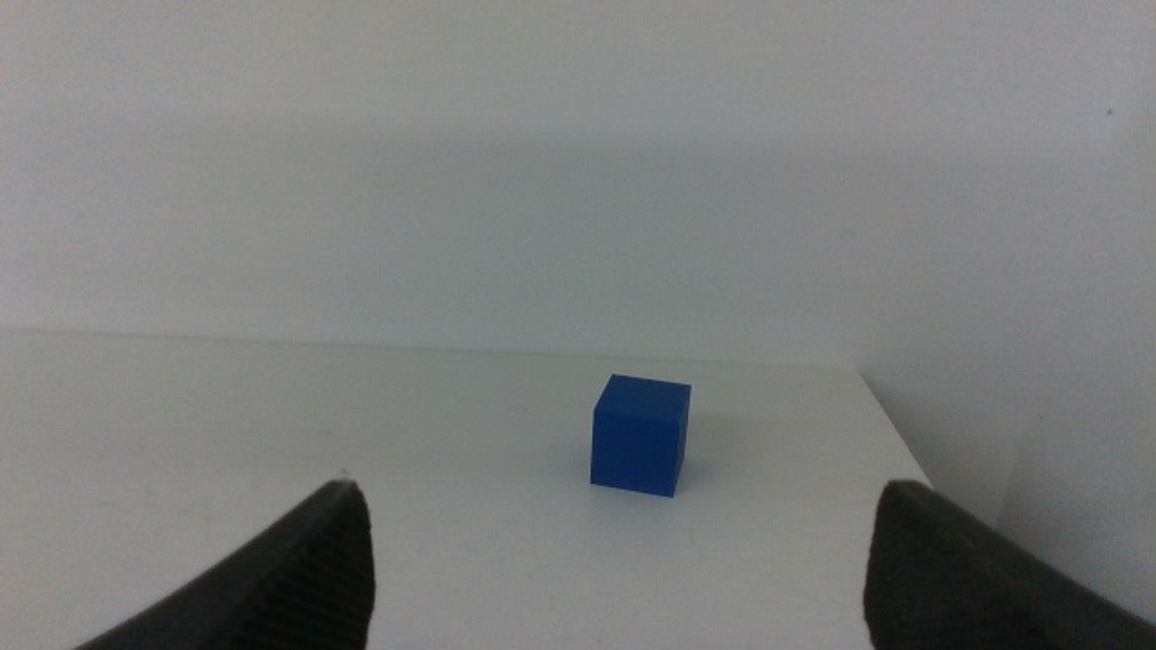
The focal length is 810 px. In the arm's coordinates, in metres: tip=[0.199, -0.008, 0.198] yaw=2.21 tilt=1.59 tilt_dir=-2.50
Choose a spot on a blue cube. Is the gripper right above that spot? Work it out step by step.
Blue cube: pixel (640, 434)
Where the gripper would land: below the image
Error right in the image ≈ 0.034 m
Error up in the image ≈ 0.315 m
Image right, in the arm's axes = (cos(yaw), sin(yaw)) = (cos(2.21), sin(2.21)) = (-0.597, 0.803)
Image up, in the arm's axes = (-sin(yaw), cos(yaw)) = (-0.803, -0.597)
Move = error right × image right + error up × image up = 0.034 × (-0.597, 0.803) + 0.315 × (-0.803, -0.597) = (-0.273, -0.161) m
Goal = tip + move = (0.199, -0.008) + (-0.273, -0.161) = (-0.074, -0.169) m
Distance to move = √((-0.273)² + (-0.161)²) = 0.317 m
Lined up (within 0.02 m)? 0.317 ≥ 0.02, so no
